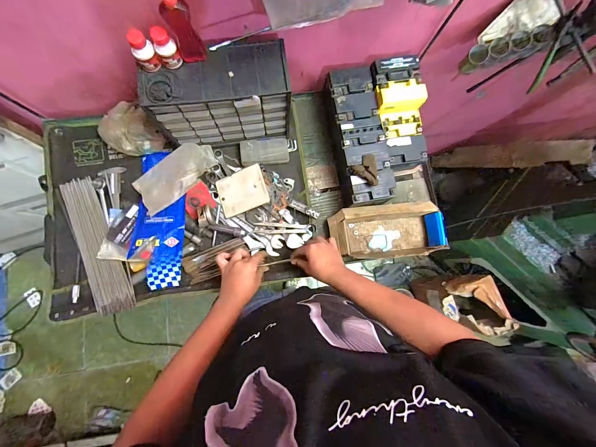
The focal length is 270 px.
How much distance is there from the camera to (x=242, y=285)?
0.549 meters

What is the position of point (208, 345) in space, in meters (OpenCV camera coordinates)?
(-0.157, 0.216, 0.468)

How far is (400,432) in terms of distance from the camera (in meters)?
0.202

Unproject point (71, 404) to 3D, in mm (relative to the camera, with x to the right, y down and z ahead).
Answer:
(-1061, 848, 1245)

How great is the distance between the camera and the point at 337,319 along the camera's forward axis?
1.186 ft

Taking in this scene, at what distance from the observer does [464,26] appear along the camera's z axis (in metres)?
0.640

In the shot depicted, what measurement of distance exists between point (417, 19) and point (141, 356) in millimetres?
1689

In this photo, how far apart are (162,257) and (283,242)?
0.953 ft

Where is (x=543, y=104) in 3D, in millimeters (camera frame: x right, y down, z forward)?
(1005, -489, 1085)

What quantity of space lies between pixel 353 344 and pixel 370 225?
0.444 m

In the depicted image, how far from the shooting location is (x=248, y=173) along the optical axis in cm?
65.1

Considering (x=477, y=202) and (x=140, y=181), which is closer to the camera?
(x=140, y=181)

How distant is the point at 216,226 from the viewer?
674 millimetres

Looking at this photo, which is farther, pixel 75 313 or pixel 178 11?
pixel 75 313

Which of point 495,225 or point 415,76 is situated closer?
point 415,76

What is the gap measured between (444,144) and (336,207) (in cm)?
105.9

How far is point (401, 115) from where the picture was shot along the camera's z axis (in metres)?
0.687

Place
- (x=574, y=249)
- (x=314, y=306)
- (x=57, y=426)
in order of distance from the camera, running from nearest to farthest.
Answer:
1. (x=314, y=306)
2. (x=574, y=249)
3. (x=57, y=426)

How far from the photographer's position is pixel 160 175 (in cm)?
65.1

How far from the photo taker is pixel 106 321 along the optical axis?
4.273 ft

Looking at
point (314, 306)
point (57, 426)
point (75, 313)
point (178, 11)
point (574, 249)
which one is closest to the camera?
point (314, 306)

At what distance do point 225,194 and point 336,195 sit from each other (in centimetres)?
29.4

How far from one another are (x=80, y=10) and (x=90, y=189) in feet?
1.229
